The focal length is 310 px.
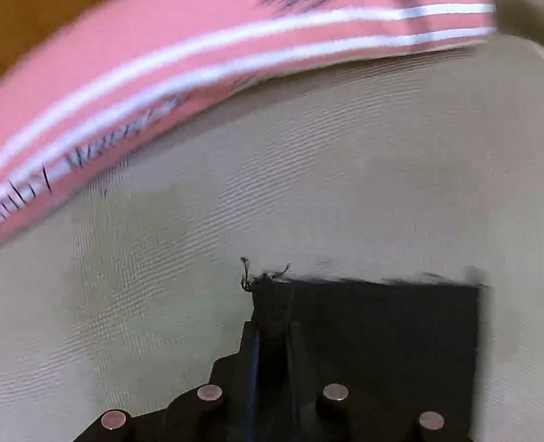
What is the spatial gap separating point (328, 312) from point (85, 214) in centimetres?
20.9

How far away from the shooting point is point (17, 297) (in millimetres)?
222

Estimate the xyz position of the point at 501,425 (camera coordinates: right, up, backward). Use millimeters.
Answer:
(143, -121, -122)

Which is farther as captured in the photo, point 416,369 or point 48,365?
point 48,365

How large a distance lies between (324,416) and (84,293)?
0.21 metres

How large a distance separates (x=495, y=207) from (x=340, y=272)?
0.12 m

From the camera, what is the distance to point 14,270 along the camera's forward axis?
0.23 metres

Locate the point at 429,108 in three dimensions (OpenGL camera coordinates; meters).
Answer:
(0.120, 0.089, -0.208)

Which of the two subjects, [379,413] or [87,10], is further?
[87,10]

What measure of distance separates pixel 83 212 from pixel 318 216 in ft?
0.64

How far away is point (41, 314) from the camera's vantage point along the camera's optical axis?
21.0 centimetres

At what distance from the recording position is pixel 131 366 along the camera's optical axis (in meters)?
0.18

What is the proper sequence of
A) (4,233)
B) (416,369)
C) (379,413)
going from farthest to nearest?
1. (4,233)
2. (416,369)
3. (379,413)

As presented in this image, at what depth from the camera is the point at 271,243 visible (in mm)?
193

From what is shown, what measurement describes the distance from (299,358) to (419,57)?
262 millimetres

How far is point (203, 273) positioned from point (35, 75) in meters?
0.22

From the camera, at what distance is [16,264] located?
23.5cm

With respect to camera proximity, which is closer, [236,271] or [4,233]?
[236,271]

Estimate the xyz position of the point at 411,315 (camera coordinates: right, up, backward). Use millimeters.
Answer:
(79, -52, -159)

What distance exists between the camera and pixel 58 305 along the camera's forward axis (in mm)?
209

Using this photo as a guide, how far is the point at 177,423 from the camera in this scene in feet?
0.20

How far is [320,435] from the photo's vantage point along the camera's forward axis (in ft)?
0.20

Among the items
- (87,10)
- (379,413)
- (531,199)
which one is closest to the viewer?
(379,413)
